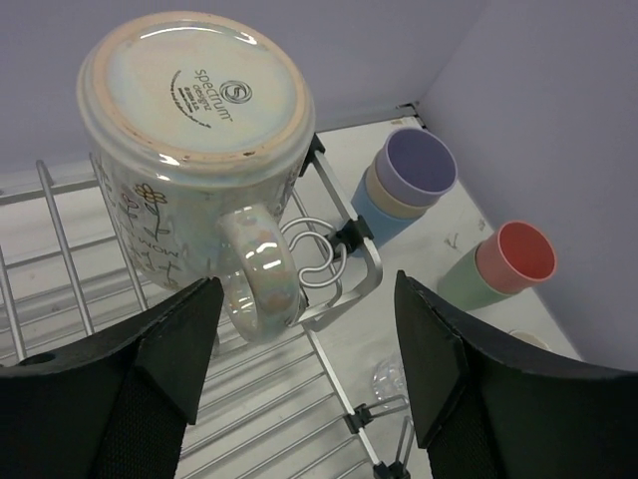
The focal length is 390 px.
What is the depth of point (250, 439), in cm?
41.0
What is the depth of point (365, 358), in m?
0.49
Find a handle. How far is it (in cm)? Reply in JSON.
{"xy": [262, 294], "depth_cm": 14.8}
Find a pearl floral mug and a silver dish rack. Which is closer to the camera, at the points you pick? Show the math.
Pearl floral mug: pixel (197, 109), depth: about 14.0 cm
Silver dish rack: pixel (271, 394), depth: about 44.2 cm
Comparison: 14.0 < 44.2
Closer to the camera: pearl floral mug
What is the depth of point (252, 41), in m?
0.16
